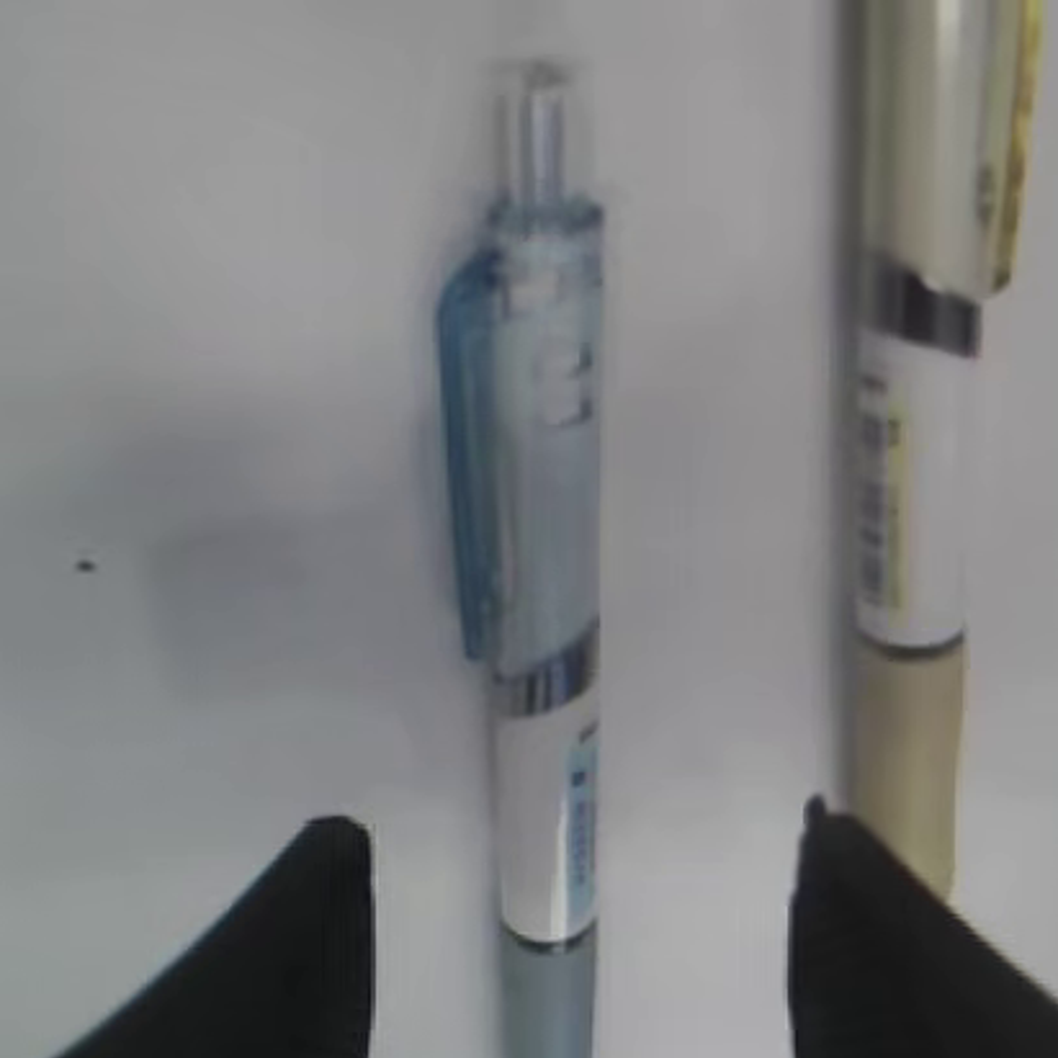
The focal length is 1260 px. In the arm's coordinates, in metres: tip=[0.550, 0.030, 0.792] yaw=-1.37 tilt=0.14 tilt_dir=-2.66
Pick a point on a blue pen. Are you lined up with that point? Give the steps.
Blue pen: at (547, 776)
Spot straight below the gripper: (573, 769)
Gap right in the image ~ -0.002 m
Gap up in the image ~ -0.002 m
Image right, in the arm's axes = (cos(yaw), sin(yaw)) = (cos(-1.37), sin(-1.37)) = (0.199, -0.980)
Image up, in the arm's axes = (-sin(yaw), cos(yaw)) = (0.980, 0.199)
Move = gap right * image right + gap up * image up = -0.002 * (0.199, -0.980) + (-0.002) * (0.980, 0.199) = (-0.002, 0.002) m
Goal = tip + move = (0.550, 0.030) + (-0.002, 0.002) = (0.548, 0.032) m
Distance to move = sqrt((-0.002)**2 + 0.002**2) = 0.003 m
Lined up (within 0.02 m)? 0.003 < 0.02, so yes
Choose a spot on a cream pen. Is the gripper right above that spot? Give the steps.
Cream pen: at (907, 516)
Spot straight below the gripper: (573, 769)
Gap right in the image ~ 0.033 m
Gap up in the image ~ 0.030 m
Image right, in the arm's axes = (cos(yaw), sin(yaw)) = (cos(-1.37), sin(-1.37)) = (0.199, -0.980)
Image up, in the arm's axes = (-sin(yaw), cos(yaw)) = (0.980, 0.199)
Move = gap right * image right + gap up * image up = 0.033 * (0.199, -0.980) + 0.030 * (0.980, 0.199) = (0.036, -0.026) m
Goal = tip + move = (0.550, 0.030) + (0.036, -0.026) = (0.586, 0.004) m
Distance to move = sqrt(0.036**2 + (-0.026)**2) = 0.044 m
Lined up (within 0.02 m)? 0.044 >= 0.02, so no
